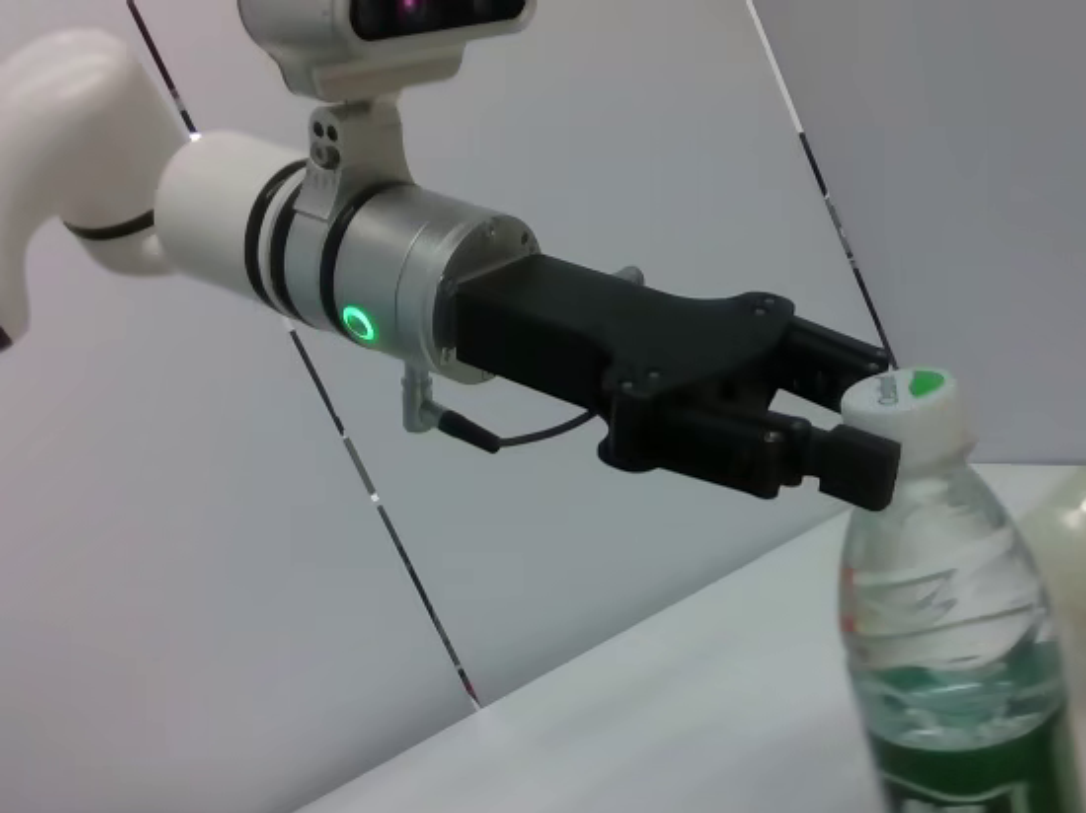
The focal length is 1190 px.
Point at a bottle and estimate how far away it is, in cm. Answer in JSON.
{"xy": [972, 691], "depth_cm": 33.1}
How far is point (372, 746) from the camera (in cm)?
84.3
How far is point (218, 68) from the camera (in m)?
0.789
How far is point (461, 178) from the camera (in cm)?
83.5
